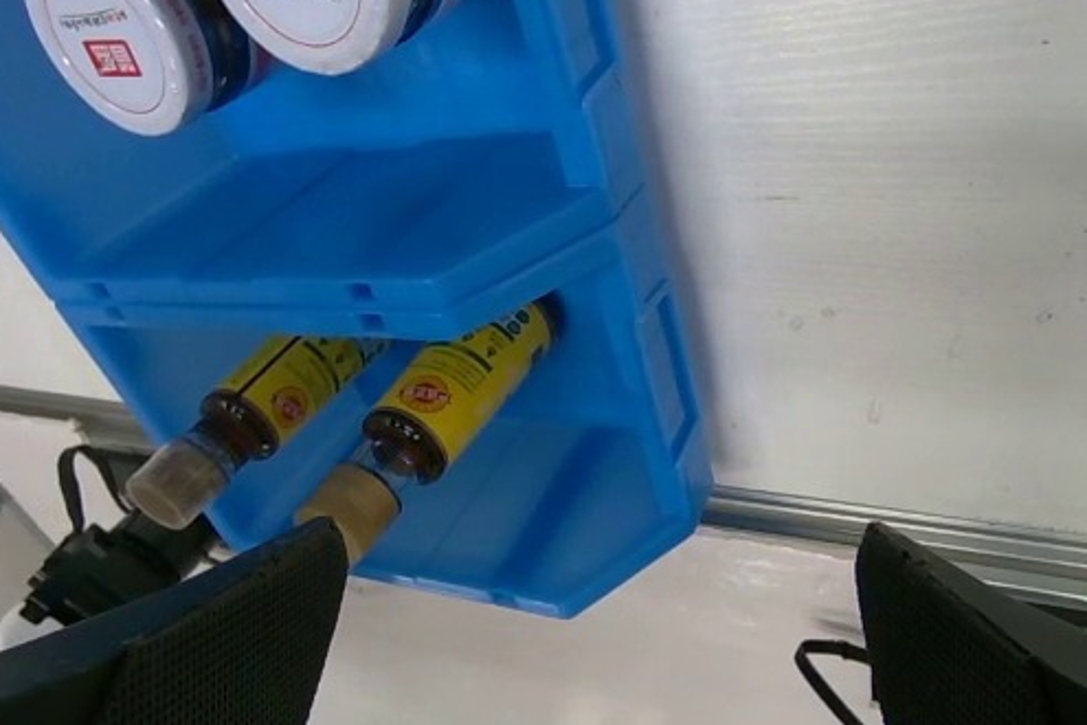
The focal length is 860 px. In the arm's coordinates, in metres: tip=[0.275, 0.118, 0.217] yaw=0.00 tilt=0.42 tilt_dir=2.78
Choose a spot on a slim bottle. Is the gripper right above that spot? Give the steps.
Slim bottle: pixel (446, 396)
Going straight down, the gripper lands at: (856, 110)
Error right in the picture ≈ -0.123 m
Error up in the picture ≈ -0.100 m
Picture right, in the arm's axes = (cos(yaw), sin(yaw)) = (cos(0.00), sin(0.00)) = (1.000, 0.000)
Picture up, in the arm's axes = (-sin(yaw), cos(yaw)) = (0.000, 1.000)
Move = error right × picture right + error up × picture up = -0.123 × (1.000, 0.000) + (-0.100) × (0.000, 1.000) = (-0.123, -0.100) m
Goal = tip + move = (0.275, 0.118) + (-0.123, -0.100) = (0.152, 0.018) m
Distance to move = √((-0.123)² + (-0.100)²) = 0.159 m
Lined up (within 0.02 m)? 0.159 ≥ 0.02, so no
